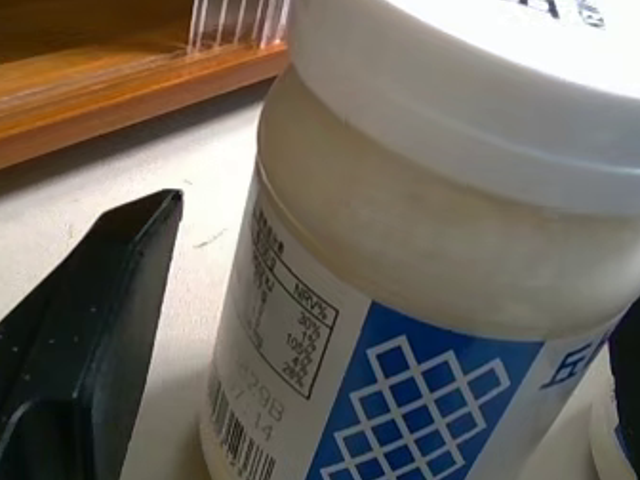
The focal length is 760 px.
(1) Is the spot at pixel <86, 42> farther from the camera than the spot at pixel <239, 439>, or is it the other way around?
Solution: spot at pixel <86, 42>
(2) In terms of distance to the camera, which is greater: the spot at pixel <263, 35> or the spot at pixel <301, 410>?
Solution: spot at pixel <263, 35>
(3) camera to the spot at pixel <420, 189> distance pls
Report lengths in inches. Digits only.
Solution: 3.1
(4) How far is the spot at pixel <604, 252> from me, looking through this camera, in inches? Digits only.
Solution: 3.2
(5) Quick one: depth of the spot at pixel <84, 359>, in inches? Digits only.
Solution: 2.9
